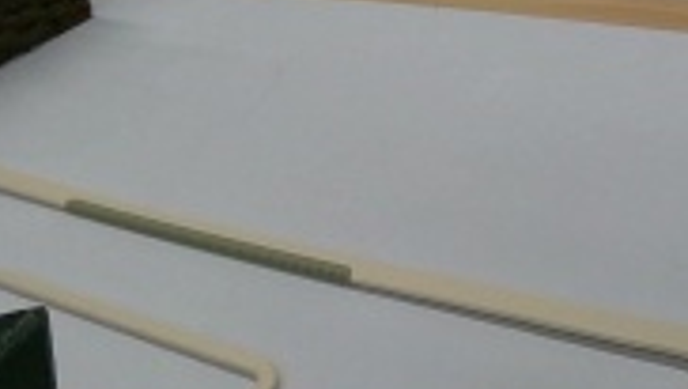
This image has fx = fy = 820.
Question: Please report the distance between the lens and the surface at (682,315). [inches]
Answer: 10.3 inches

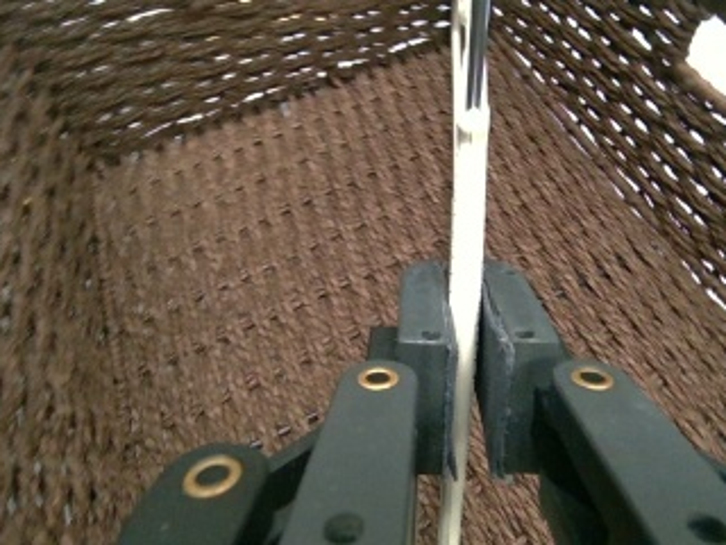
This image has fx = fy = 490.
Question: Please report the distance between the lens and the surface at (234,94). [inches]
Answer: 10.9 inches

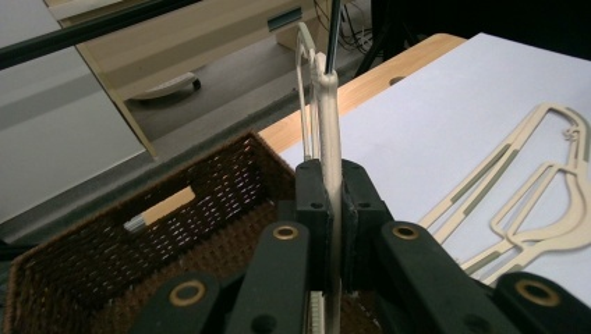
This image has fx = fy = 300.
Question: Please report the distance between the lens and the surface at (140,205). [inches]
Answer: 12.4 inches

